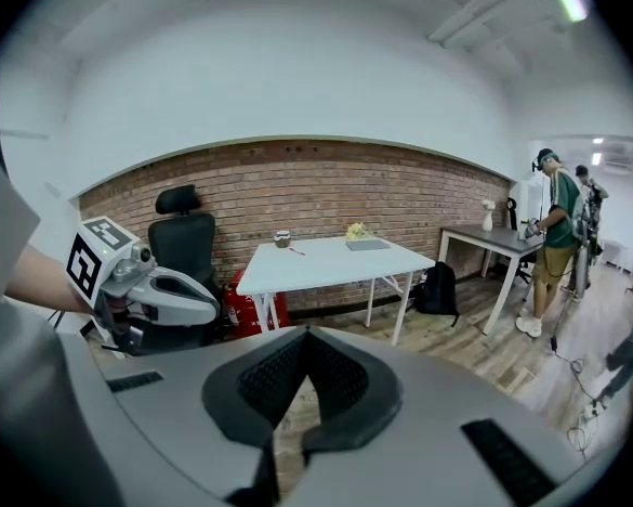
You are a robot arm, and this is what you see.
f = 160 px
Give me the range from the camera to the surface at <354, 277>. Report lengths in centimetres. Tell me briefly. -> Seen from the camera, the surface at <354, 277> lies at a depth of 56.5cm.
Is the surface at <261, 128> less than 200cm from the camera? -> yes
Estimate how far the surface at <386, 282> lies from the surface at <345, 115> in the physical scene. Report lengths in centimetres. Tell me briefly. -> distance from the surface at <345, 115> to the surface at <386, 282> is roughly 111.7cm
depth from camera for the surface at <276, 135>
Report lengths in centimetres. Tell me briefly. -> The depth of the surface at <276, 135> is 86.2cm.
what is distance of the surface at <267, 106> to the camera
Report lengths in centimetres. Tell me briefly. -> Relative to the camera, the surface at <267, 106> sits at a depth of 78.4cm.
